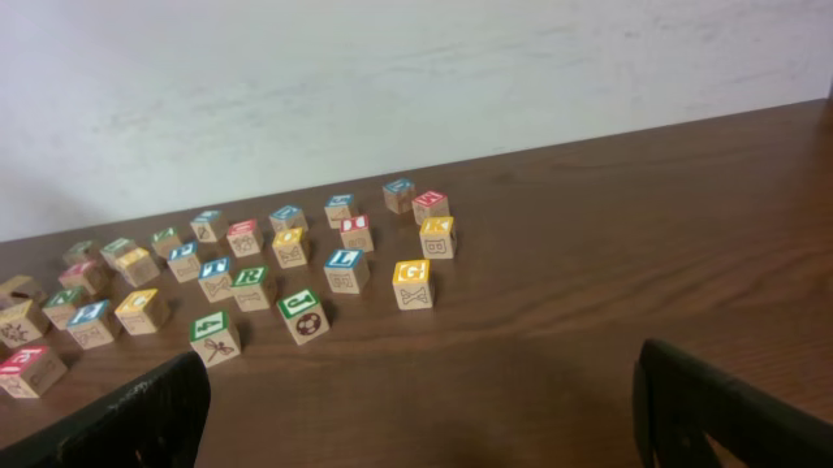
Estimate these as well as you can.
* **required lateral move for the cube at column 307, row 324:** left
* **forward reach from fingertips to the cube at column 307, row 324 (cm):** 21.2
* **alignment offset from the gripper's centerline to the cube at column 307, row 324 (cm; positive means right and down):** (-8.7, 14.2)
